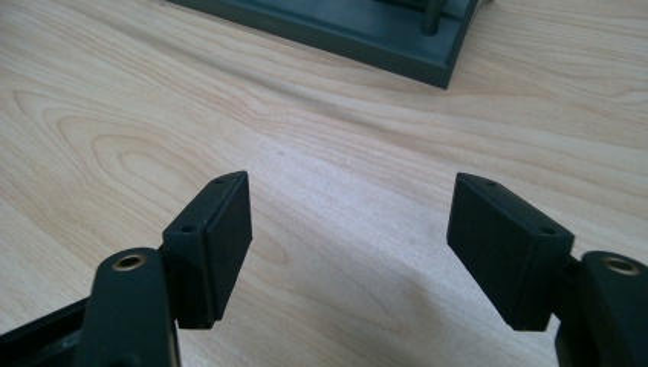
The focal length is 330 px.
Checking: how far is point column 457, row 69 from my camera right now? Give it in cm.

approximately 18.0cm

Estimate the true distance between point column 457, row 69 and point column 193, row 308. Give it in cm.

approximately 17.3cm

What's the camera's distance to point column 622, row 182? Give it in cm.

approximately 13.6cm

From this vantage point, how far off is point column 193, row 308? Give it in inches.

approximately 2.8in

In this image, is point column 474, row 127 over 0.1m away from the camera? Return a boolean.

true

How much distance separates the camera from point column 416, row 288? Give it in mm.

approximately 121mm

